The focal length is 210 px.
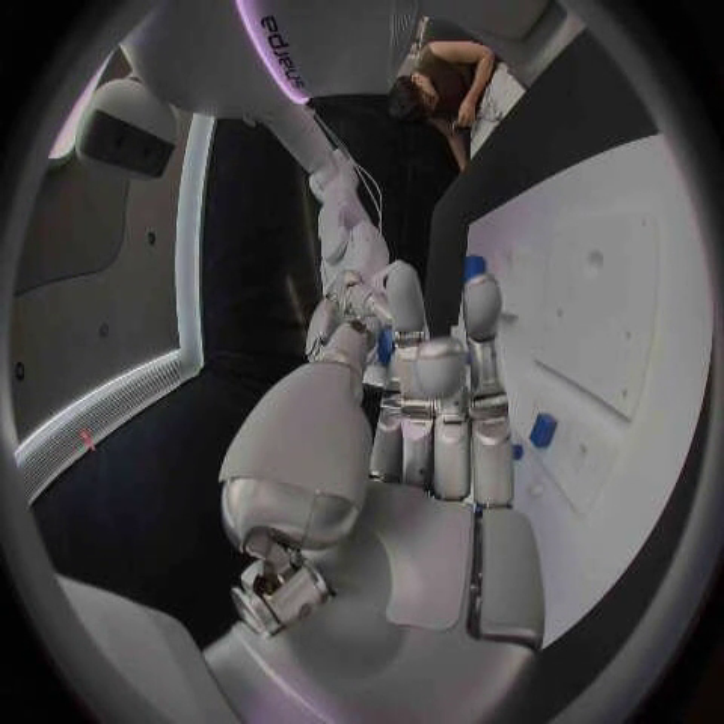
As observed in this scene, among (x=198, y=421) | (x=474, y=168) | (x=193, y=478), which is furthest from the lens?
(x=198, y=421)

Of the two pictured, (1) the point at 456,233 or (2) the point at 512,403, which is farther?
(1) the point at 456,233

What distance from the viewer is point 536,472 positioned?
155 millimetres

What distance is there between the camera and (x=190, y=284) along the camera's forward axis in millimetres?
1293

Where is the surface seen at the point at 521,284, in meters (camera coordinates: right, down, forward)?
(0.186, -0.075, 0.198)

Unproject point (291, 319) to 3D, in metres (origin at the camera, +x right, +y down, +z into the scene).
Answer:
(-0.494, -0.235, 1.322)

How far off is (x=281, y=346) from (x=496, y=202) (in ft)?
4.59

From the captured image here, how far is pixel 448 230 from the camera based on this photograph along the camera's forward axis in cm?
51.1

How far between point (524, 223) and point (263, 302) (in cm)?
147.9

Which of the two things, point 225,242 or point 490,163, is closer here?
point 490,163

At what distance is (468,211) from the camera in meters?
0.37

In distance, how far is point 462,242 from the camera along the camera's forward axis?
40.8 centimetres

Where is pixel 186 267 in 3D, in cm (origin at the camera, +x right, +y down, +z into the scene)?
(-146.3, -62.2, 123.4)

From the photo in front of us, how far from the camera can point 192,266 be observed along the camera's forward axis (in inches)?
50.42

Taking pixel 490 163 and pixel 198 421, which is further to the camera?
pixel 198 421

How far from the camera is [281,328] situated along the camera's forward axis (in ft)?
4.45

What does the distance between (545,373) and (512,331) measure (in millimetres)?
72

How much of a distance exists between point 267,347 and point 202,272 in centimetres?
81.5

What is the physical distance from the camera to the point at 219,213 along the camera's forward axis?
1145mm

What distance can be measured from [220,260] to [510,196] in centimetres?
176.5

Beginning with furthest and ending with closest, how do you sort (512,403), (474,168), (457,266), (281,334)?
(281,334)
(457,266)
(474,168)
(512,403)

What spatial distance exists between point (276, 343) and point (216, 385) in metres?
0.58

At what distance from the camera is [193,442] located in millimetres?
862
